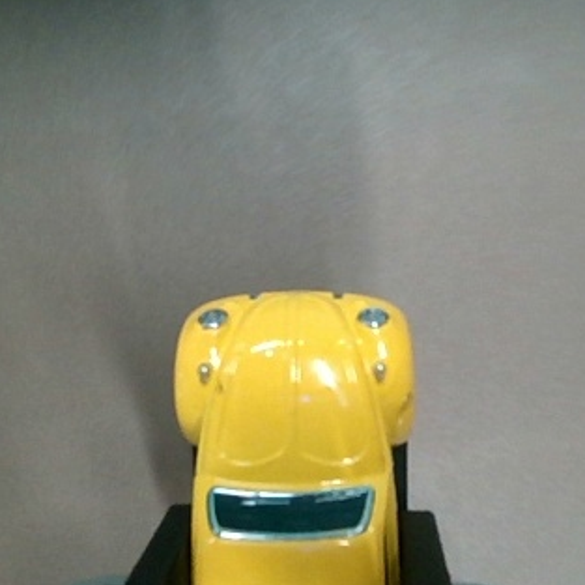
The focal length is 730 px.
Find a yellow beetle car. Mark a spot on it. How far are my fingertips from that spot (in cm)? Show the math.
Where the fingertips would meet: pixel (300, 575), depth: about 16.4 cm
Yellow beetle car: pixel (292, 378), depth: about 13.5 cm
Forward = object depth - fingertip depth = 13.5 - 16.4 = -2.9 cm
Right of the fingertips: about 0.0 cm
Down from the fingertips: about -4.8 cm
Distance = sqrt(forward^2 + right^2 + down^2) = sqrt((-2.9)^2 + 0.0^2 + (-4.8)^2) = 5.6 cm
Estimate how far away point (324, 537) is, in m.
0.13
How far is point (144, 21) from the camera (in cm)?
18.4
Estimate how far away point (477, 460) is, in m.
0.21
